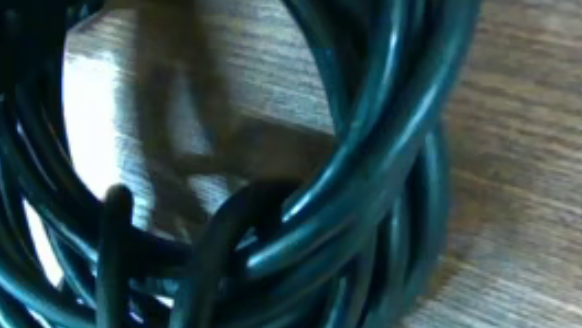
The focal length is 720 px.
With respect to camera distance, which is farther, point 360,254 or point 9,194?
point 9,194

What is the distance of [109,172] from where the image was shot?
0.17m

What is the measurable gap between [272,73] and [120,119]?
4.3 centimetres

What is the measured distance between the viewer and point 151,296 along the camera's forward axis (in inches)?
4.99

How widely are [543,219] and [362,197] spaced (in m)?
0.04

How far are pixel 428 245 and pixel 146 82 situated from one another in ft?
0.25

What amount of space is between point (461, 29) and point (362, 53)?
2.1 cm

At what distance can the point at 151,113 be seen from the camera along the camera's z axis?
156 millimetres

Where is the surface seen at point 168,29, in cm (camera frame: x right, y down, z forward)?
(-2.6, -2.9, 15.1)

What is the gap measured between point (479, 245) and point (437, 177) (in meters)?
0.02

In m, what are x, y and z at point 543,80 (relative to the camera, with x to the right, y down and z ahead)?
(0.038, -0.013, 0.113)

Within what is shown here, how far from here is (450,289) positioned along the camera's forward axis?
0.12 metres

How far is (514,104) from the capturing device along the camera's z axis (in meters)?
0.12

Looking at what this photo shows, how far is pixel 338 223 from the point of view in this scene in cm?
9.7

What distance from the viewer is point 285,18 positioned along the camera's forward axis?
0.444 feet

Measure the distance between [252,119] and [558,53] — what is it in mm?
57

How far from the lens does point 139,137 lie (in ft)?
0.52

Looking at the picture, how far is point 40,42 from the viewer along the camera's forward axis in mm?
132

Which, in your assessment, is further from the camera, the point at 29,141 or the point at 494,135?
the point at 29,141

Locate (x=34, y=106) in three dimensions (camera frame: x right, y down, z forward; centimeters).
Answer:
(-5.1, -1.1, 13.8)
